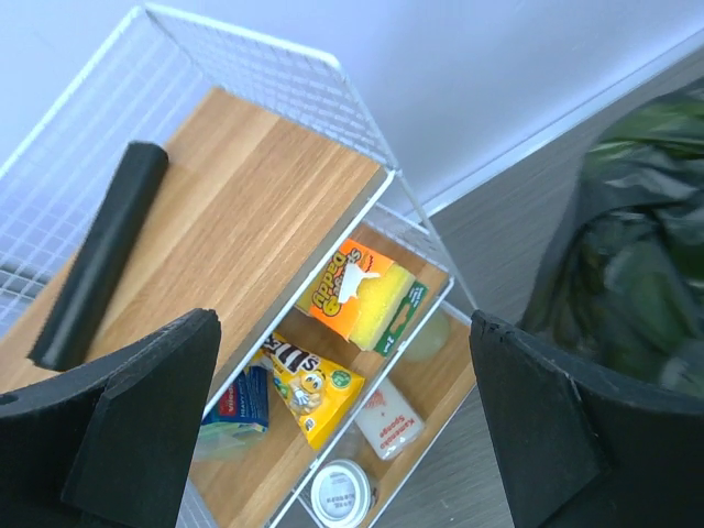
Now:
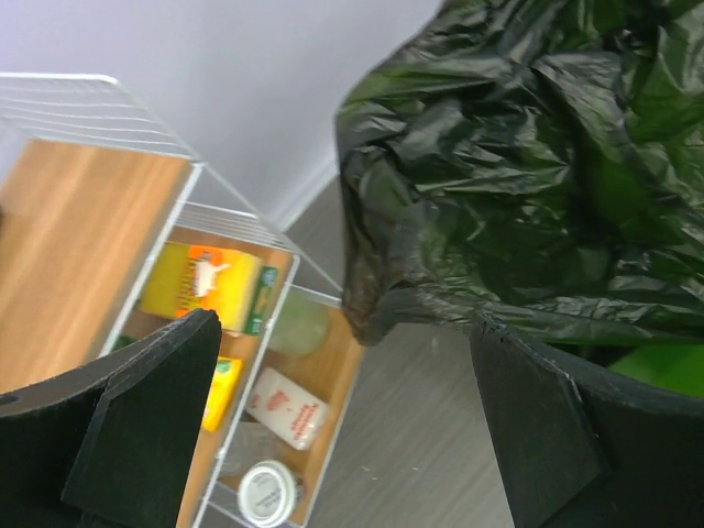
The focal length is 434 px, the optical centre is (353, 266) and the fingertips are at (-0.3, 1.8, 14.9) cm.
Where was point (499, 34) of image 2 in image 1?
out of view
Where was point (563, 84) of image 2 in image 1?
out of view
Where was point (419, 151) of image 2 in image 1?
[702, 237]
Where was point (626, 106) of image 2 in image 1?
out of view
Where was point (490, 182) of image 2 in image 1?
out of view
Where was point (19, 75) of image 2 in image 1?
[230, 32]
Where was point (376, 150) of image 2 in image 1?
[644, 221]
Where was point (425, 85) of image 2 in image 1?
out of view
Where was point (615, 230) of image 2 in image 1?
out of view
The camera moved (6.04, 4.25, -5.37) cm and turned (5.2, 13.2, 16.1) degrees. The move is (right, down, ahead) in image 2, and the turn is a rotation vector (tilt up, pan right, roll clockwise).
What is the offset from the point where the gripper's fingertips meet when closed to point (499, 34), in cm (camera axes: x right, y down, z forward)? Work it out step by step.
In image 1: out of view, so can't triangulate
Depth by eye: about 27.9 cm
Right of the camera: about 9.6 cm
Down from the camera: about -15.1 cm
From the fingertips = (right, down, depth) - fingertips = (9.6, -15.1, 27.9) - (-0.3, 1.8, 14.9) = (9.9, -16.9, 13.0) cm
Would closing now pinch that exact spot? no
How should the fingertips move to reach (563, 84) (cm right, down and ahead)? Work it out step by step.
In image 1: out of view, so can't triangulate
Depth by eye: about 25.6 cm
Right of the camera: about 12.6 cm
Down from the camera: about -10.9 cm
From the fingertips = (right, down, depth) - fingertips = (12.6, -10.9, 25.6) - (-0.3, 1.8, 14.9) = (12.9, -12.7, 10.7) cm
Would closing now pinch that exact spot? no
